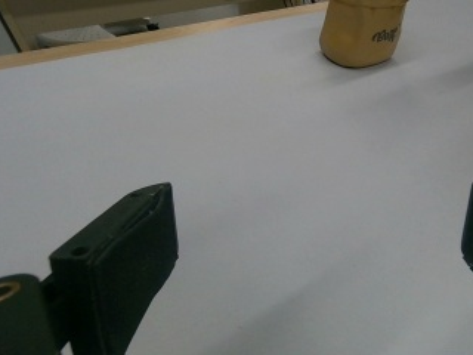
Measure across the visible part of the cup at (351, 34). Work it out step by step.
True size ≈ 8.0 cm
Edge pixels: (321, 34), (399, 34)
Apparent size = 399 - 321 = 78 px
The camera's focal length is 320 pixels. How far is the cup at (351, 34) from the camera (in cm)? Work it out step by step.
Distance = focal length × true size / apparent size = 320 × 8.0 / 78 = 32.8 cm
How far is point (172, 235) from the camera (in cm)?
8.6
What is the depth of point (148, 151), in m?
0.228
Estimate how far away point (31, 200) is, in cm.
19.1
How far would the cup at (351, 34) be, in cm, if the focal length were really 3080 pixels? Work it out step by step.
Distance = focal length × true size / apparent size = 3080 × 8.0 / 78 = 315.9 cm
